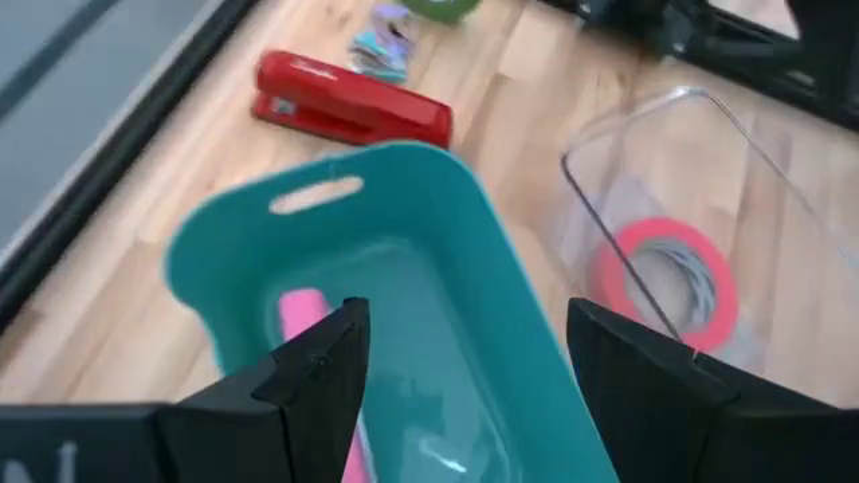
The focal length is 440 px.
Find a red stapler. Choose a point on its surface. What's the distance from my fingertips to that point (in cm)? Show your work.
Where the fingertips would meet: at (473, 321), depth ~ 11.0 cm
Red stapler: at (320, 99), depth ~ 35.6 cm
Forward = object depth - fingertip depth = 35.6 - 11.0 = 24.6 cm
Right of the fingertips ~ -10.3 cm
Down from the fingertips ~ -13.9 cm
Total distance = sqrt(forward**2 + right**2 + down**2) = sqrt(24.6**2 + (-10.3)**2 + (-13.9)**2) = 30.1 cm
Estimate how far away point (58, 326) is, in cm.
32.0
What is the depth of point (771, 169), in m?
0.450
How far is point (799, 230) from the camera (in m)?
0.430
